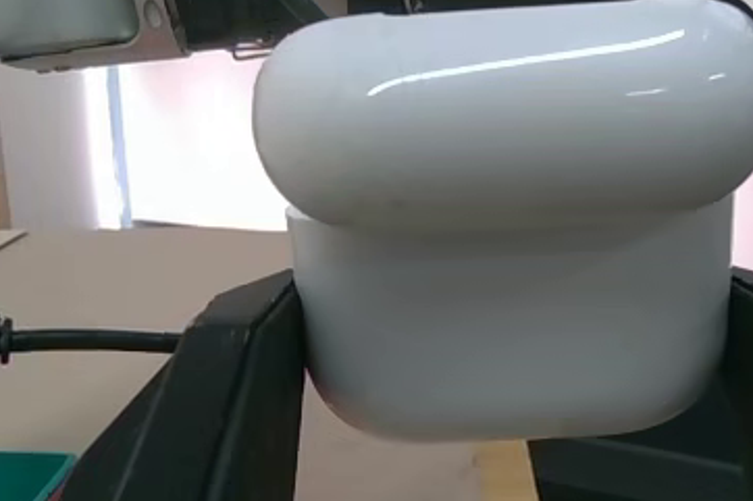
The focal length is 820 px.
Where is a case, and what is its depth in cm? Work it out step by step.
Location: (510, 221)
Edge pixels: (292, 237), (730, 210)
Span in pixels = √((730 − 292)² + (237 − 210)²) = 439 px
Actual span ≈ 4.7 cm
Distance from the camera = focal length × actual span / span in pixels = 820 × 4.7 / 439 = 8.8 cm
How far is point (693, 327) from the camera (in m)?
0.090
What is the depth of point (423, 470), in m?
0.342
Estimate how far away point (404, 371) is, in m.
0.091
